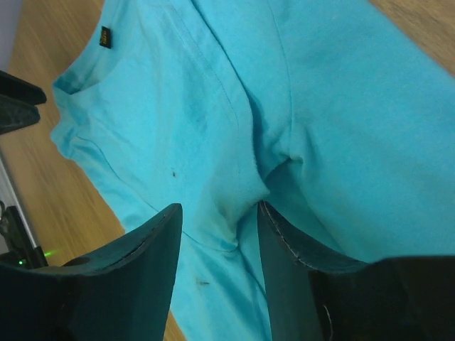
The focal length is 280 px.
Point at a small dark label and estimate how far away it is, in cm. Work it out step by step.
Pixel: (104, 39)
Opposite edges: (105, 27), (105, 47)
Size in the image = 47 - 27 = 20 px
Real size ≈ 1.6 cm
Distance from the camera = focal length · real size / size in the image = 280 · 1.6 / 20 = 22.4 cm
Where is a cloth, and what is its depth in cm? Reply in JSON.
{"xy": [218, 106], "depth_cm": 17.4}
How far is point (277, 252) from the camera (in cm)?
8.9
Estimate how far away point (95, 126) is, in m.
0.252
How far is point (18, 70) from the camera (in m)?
0.383
